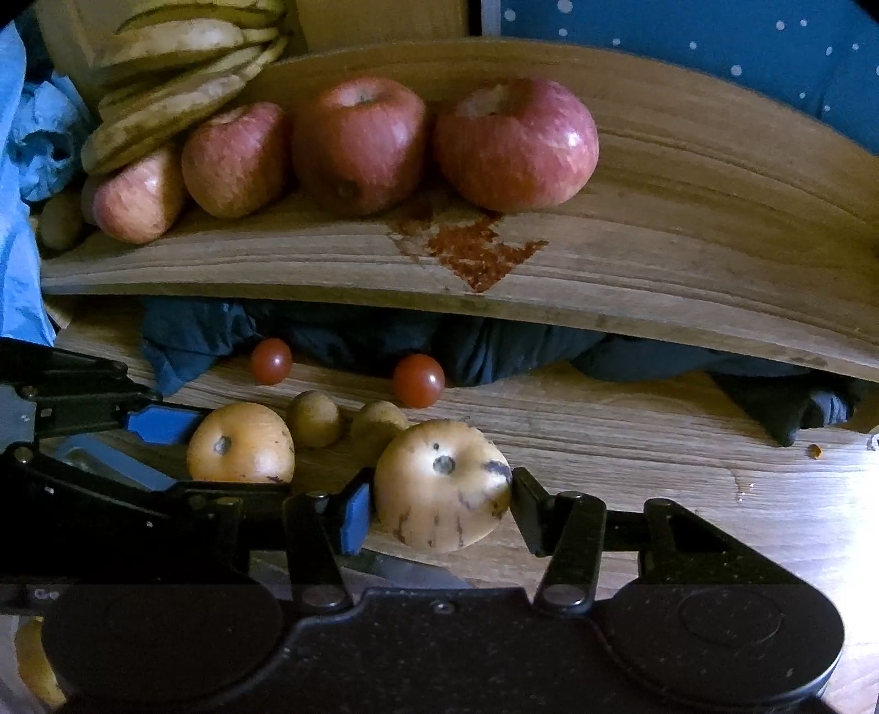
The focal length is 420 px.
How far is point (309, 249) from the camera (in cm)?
17.4
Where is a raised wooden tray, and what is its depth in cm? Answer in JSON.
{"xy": [687, 264], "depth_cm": 15.2}
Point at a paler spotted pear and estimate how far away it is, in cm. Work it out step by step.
Position in the image: (443, 486)
Endpoints: (373, 486), (510, 486)
Size in pixels = 510 - 373 = 137 px
Physical size: about 4.4 cm
Distance from the camera = focal length * physical size / size in pixels = 420 * 4.4 / 137 = 13.5 cm
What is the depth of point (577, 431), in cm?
19.0
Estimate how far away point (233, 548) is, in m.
0.07
